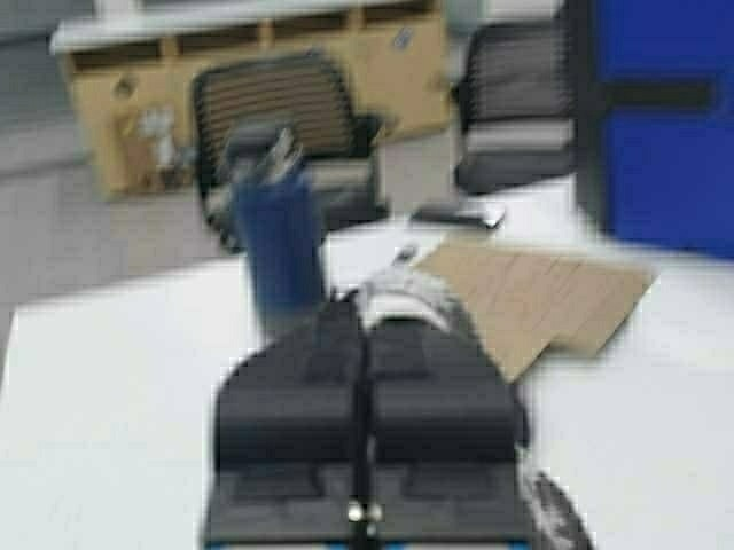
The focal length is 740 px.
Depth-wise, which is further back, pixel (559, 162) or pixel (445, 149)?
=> Pixel (445, 149).
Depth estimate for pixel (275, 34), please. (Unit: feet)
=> 12 feet.
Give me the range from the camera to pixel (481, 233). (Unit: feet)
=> 3 feet.
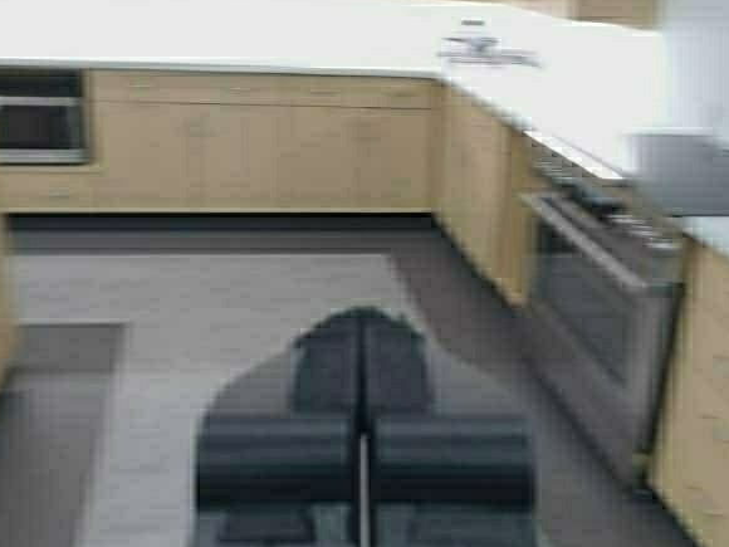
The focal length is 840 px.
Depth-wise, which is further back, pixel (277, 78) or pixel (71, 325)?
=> Pixel (277, 78).
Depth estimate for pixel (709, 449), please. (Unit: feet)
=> 6 feet.
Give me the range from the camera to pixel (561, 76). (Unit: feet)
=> 13 feet.
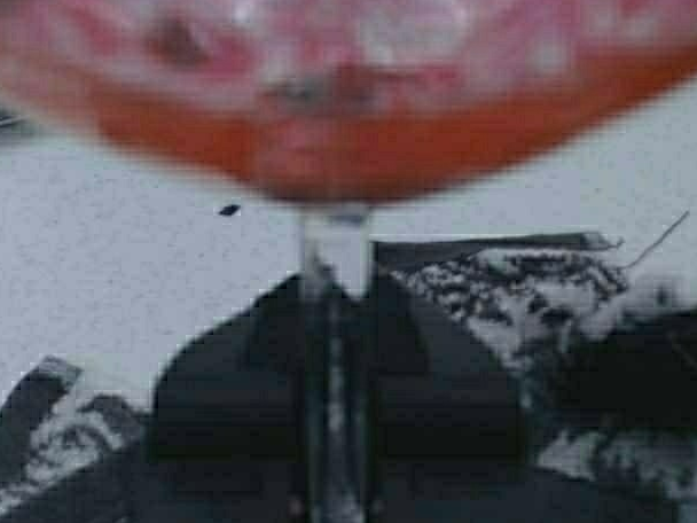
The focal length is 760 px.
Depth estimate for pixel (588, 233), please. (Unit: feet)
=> 1 foot.
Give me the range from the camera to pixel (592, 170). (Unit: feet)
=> 1 foot.
